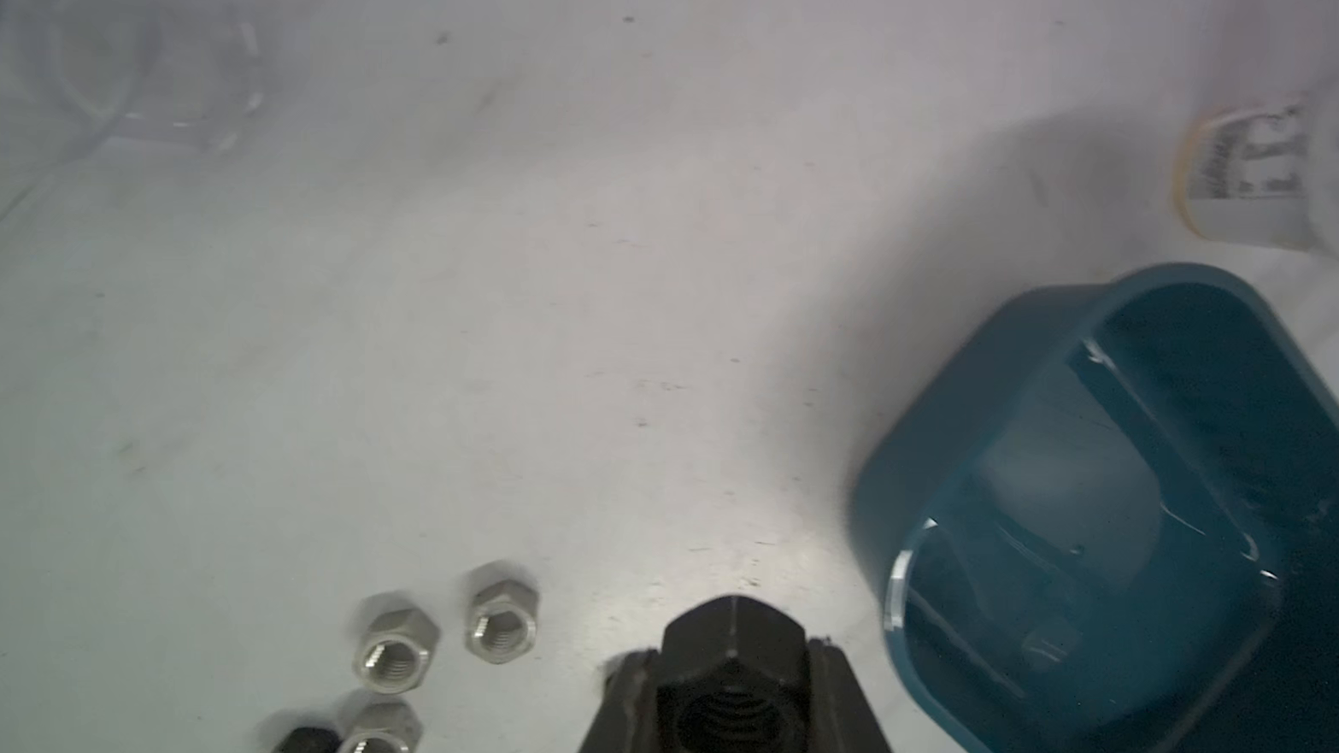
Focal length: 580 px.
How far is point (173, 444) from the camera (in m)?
0.191
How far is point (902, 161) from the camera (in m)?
0.218
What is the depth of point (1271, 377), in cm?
19.8
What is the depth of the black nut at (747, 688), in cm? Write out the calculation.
Actual size ≈ 2.1 cm
Edges: (659, 688), (806, 688)
Apparent size = 806 - 659 = 147 px
Depth = focal length × actual size / apparent size = 580 × 2.1 / 147 = 8.3 cm
